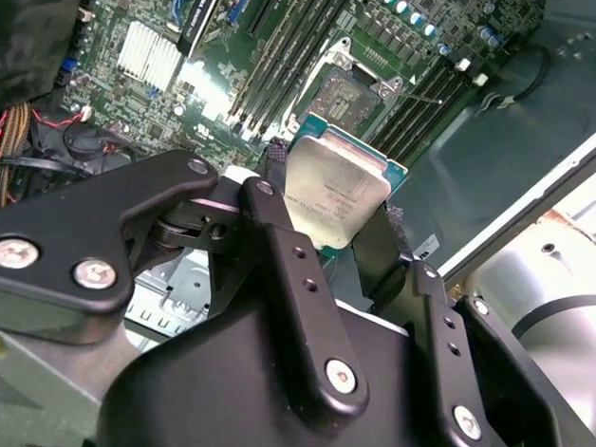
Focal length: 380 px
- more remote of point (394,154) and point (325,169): Point (394,154).
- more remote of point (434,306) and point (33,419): Point (434,306).
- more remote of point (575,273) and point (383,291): Point (575,273).
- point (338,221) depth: 15.3 centimeters.
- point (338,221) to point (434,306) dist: 6.3 centimeters.
